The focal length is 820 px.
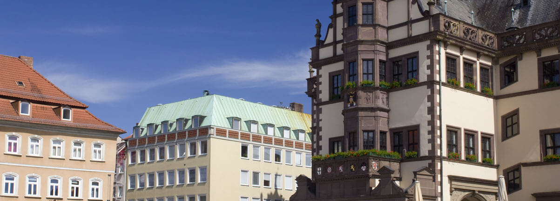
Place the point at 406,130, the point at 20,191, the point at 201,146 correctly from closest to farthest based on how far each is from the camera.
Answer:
the point at 406,130 → the point at 20,191 → the point at 201,146

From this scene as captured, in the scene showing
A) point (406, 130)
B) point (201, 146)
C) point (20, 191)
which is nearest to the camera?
point (406, 130)

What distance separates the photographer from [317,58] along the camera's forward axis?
51844 millimetres

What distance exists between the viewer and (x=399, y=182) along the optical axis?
45.6m

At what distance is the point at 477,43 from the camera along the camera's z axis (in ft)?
156

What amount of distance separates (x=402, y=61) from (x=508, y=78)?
7.01 meters

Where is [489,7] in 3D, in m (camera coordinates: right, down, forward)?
(13.38, -5.93, 52.50)

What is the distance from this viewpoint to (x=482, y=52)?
158 ft

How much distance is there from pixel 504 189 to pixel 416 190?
5.01 metres

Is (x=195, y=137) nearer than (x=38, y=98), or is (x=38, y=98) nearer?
(x=38, y=98)

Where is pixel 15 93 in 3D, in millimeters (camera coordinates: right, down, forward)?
(-18991, -517, 58938)

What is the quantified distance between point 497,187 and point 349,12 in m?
13.3

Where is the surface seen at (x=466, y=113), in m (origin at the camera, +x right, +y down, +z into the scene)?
(10.57, 0.73, 46.56)

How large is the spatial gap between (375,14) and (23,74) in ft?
95.0

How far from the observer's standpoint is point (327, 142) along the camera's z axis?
49656 millimetres

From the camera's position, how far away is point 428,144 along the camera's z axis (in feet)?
146

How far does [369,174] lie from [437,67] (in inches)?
276

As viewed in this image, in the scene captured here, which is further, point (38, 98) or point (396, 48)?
point (38, 98)

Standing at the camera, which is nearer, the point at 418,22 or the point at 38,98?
the point at 418,22

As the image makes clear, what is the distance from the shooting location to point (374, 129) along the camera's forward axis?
4600cm

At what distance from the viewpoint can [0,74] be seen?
60344 millimetres

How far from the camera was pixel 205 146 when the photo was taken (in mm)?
78500

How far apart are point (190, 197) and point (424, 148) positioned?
39002mm
